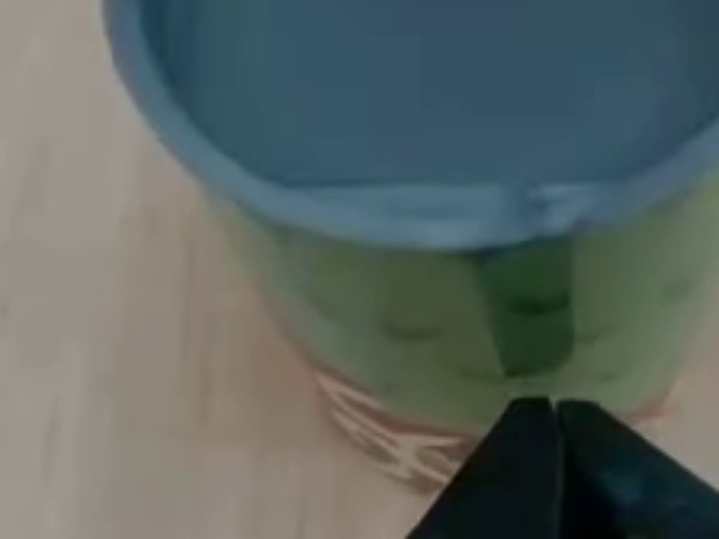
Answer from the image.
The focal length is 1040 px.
Distance, the spot at pixel [11, 59] to the spot at pixel [345, 117]? [meters] Answer: 0.114m
Based on this photo, what's the distance between the spot at pixel [332, 486] and the spot at pixel [110, 463]? [meters] Answer: 0.035m
How far does the spot at pixel [268, 133] sit from the spot at pixel [235, 97]? [meters] Answer: 0.005m
What depth would a depth sensor at the camera report for the spot at pixel [235, 97]? [meters] Answer: 0.112m
